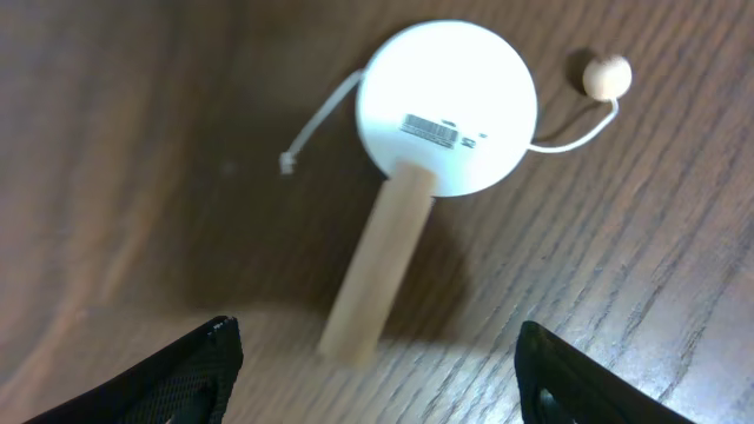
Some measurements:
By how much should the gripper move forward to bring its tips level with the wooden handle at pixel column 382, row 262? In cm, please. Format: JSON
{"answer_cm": 2.5}
